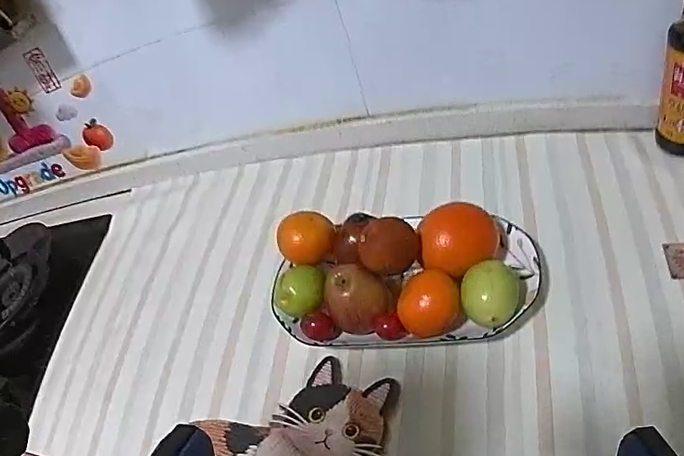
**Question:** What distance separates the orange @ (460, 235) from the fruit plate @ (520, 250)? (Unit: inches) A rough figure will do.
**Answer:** 3 in

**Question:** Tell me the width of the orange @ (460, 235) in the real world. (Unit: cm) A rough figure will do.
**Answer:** 8 cm

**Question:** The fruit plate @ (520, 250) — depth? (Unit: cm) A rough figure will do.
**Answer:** 52 cm

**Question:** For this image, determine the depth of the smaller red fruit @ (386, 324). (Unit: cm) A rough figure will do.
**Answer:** 47 cm

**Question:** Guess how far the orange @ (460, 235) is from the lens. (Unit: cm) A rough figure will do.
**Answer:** 47 cm

